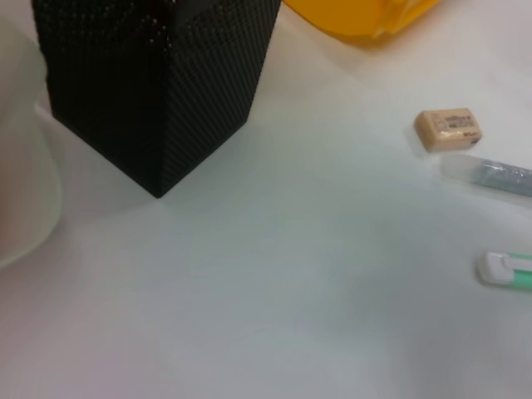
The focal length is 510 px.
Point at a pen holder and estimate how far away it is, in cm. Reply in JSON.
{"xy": [158, 82], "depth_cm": 18.1}
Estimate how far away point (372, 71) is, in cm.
32.3
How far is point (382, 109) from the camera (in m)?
0.307
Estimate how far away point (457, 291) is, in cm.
25.1
